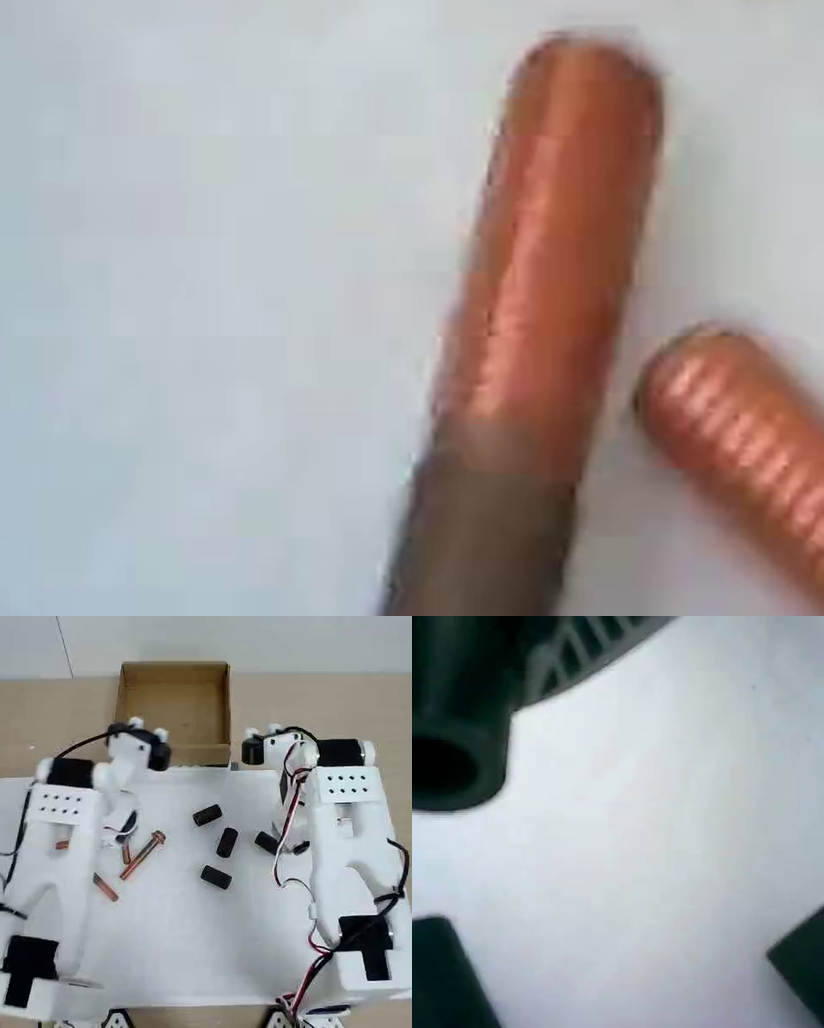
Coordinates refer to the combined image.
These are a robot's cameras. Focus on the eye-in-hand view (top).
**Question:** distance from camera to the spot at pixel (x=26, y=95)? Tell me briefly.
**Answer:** 18.7 cm from the camera.

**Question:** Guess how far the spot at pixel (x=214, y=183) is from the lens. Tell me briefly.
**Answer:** Somewhere near 19.2 cm.

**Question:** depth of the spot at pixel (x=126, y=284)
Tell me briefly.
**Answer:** Estimated at 20.1 cm.

